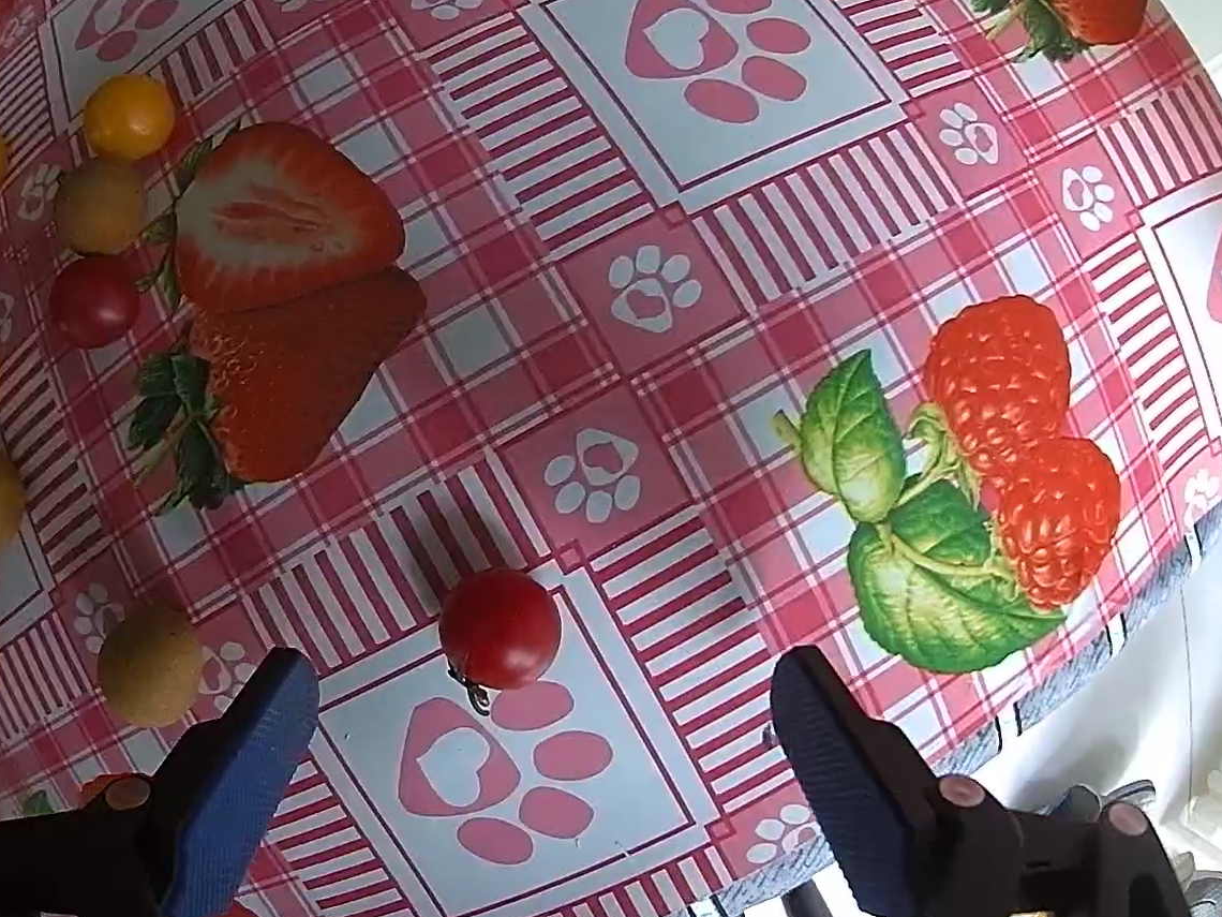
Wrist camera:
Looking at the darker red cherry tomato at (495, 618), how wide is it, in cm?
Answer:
2.2 cm.
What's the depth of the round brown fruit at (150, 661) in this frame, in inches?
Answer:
4.7 in.
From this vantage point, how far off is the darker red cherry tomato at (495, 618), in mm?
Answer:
117 mm.
